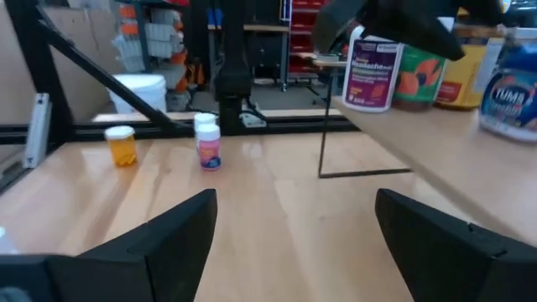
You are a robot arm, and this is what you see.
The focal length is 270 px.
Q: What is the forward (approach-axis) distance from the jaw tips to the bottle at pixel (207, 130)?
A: 35.6cm.
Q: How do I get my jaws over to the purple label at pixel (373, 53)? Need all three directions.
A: 11.3cm to the right / 5.3cm up / 24.6cm forward.
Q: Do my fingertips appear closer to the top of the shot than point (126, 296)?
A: Yes.
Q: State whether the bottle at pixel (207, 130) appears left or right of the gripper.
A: Left.
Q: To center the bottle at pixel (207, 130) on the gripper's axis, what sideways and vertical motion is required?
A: 11.8cm to the left / 7.3cm down.
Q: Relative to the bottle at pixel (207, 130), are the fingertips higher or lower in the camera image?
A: Lower.
